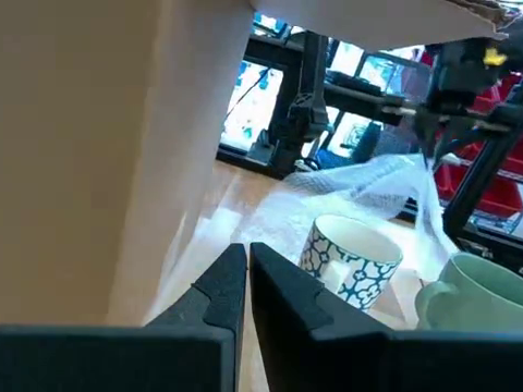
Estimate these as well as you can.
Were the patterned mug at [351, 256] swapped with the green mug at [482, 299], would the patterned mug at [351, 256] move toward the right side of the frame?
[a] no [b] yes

[b] yes

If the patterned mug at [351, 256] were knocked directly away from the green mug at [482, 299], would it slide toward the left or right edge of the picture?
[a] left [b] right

[a] left

